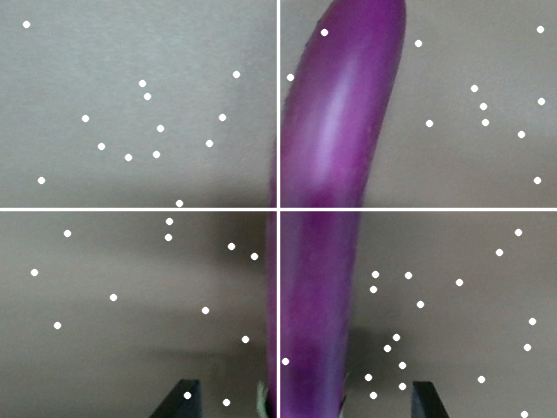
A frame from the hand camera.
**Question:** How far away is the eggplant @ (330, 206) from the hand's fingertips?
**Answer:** 0.073m

